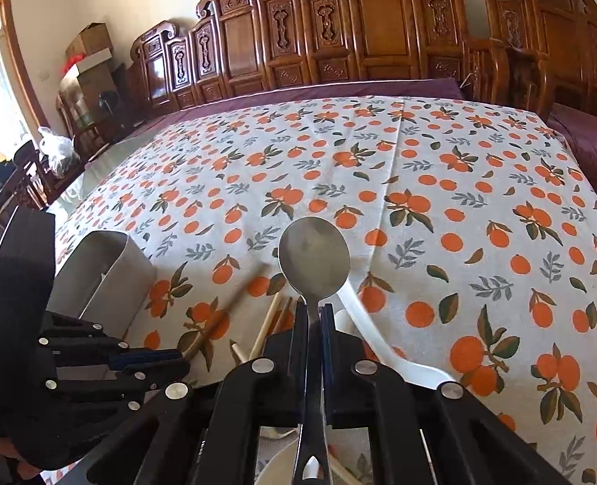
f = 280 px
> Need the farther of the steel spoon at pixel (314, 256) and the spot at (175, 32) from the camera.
The spot at (175, 32).
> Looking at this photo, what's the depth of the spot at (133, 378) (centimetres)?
13.7cm.
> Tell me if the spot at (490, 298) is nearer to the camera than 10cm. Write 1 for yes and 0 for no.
0
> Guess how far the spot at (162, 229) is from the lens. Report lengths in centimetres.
33.3cm.
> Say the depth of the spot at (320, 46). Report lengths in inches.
39.1in.
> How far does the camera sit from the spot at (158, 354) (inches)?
6.8in.
